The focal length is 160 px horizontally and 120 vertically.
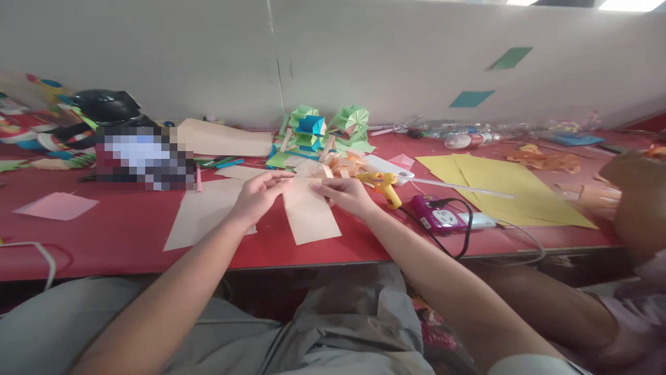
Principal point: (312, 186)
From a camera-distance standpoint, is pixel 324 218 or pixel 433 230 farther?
pixel 433 230

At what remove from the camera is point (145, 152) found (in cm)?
33.2

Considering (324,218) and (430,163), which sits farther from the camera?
(430,163)

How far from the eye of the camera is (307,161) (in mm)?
455

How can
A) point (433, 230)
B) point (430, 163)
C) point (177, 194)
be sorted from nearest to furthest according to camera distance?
1. point (433, 230)
2. point (177, 194)
3. point (430, 163)

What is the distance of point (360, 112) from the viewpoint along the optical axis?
20.04 inches

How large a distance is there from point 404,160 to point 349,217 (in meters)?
0.29

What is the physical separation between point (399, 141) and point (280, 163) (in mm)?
462

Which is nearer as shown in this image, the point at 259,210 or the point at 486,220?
the point at 259,210

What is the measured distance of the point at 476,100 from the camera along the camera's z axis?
564 millimetres

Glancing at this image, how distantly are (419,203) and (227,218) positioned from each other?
366mm

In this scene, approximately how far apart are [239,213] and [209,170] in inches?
11.79

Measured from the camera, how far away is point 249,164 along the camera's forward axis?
0.47 m

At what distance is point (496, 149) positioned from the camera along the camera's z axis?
0.57 m

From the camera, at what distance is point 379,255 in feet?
0.94

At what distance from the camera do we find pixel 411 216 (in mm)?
336

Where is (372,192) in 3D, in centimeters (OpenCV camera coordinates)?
(14.0, 2.0, 38.2)

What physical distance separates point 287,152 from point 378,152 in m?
0.29

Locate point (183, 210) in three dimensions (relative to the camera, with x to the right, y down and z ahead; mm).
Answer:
(-271, 69, 343)

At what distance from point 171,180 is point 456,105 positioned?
2.980ft

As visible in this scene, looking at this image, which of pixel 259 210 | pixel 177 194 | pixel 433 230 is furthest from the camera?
pixel 177 194

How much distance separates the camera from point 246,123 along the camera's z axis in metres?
0.62

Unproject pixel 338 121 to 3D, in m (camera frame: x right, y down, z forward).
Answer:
(0.085, -0.284, 0.540)
